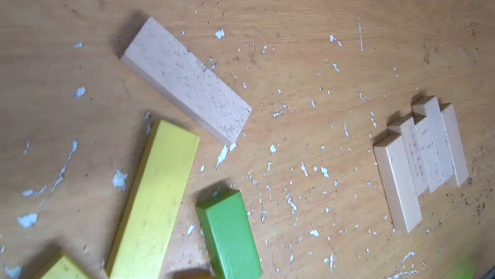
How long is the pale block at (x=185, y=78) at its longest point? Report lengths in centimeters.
I make the pale block at (x=185, y=78) about 8.9 centimeters.
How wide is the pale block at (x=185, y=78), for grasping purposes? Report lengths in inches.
Around 1.2 inches across.
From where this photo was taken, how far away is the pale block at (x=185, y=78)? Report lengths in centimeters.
Somewhere near 19.7 centimeters.
